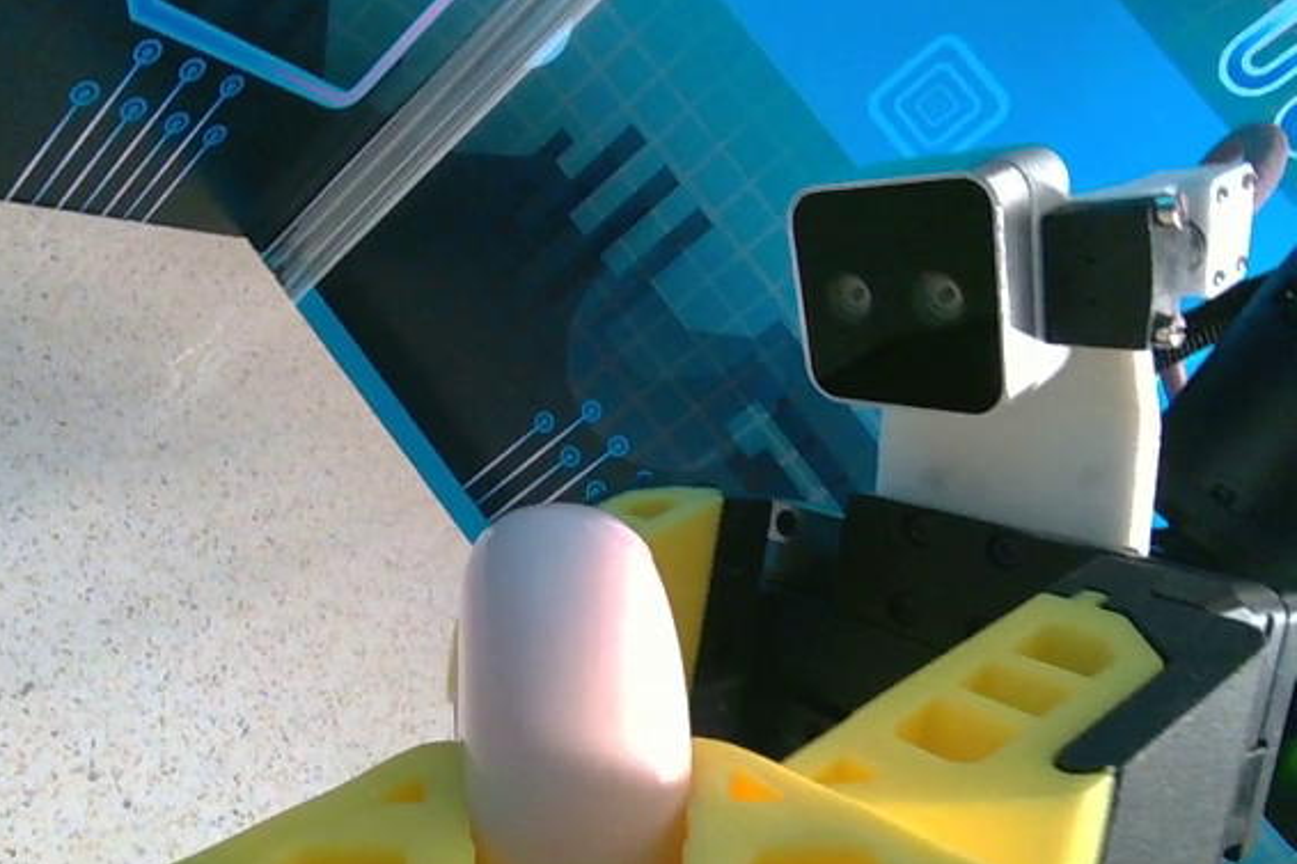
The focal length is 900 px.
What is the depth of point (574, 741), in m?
0.07
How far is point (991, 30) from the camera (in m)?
0.62
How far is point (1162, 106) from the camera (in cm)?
59.2
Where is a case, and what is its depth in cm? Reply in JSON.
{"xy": [564, 656], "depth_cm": 7.4}
